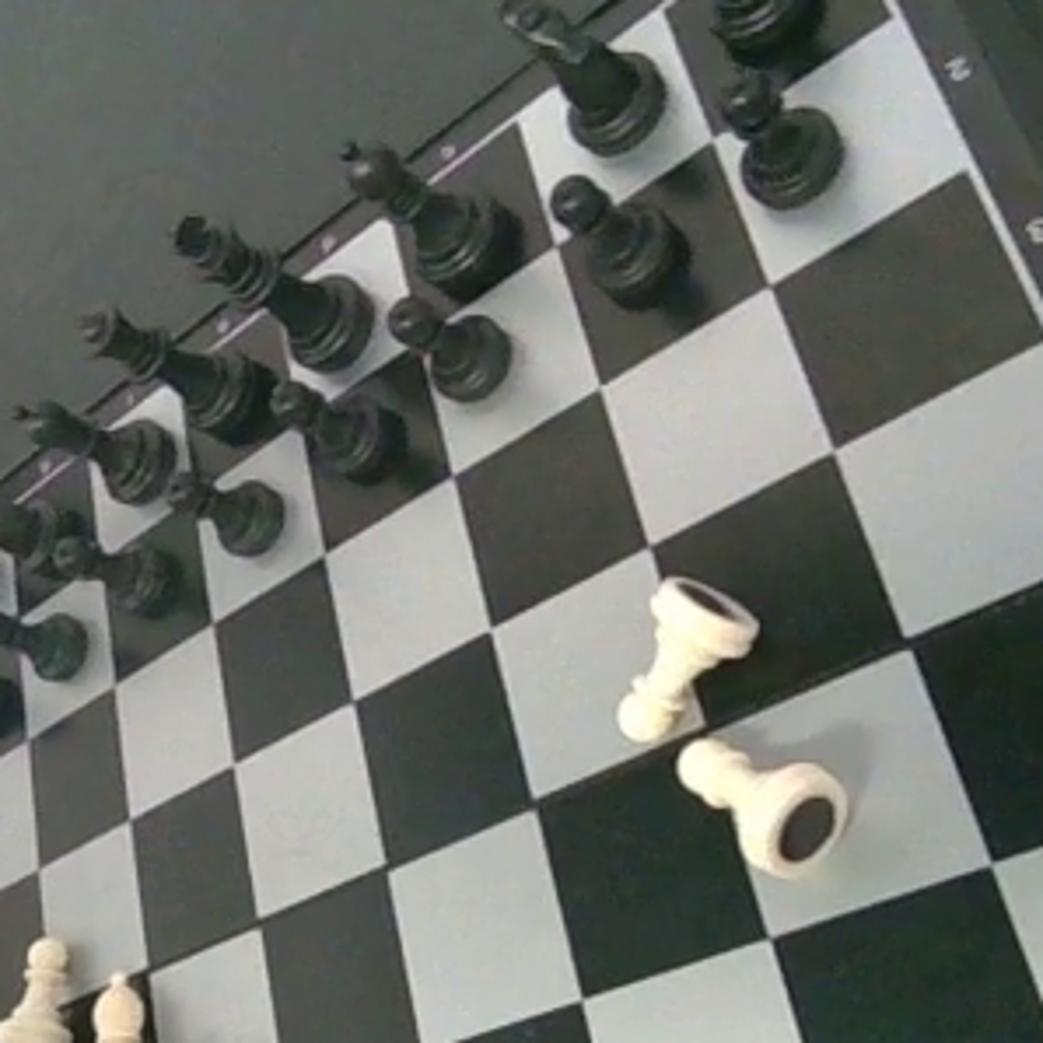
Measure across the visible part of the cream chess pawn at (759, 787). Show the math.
Real span ≈ 2.3 cm
Edges: (708, 736), (824, 852)
Apparent span = √((824 − 708)² + (852 − 736)²) = 164 px
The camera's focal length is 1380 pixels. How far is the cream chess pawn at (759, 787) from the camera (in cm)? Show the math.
Distance = focal length × real span / apparent span = 1380 × 2.3 / 164 = 19.4 cm
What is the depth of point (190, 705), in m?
0.281
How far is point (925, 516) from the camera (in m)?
0.190
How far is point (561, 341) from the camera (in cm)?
23.8
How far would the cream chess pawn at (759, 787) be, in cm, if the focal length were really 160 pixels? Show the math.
Distance = focal length × real span / apparent span = 160 × 2.3 / 164 = 2.2 cm
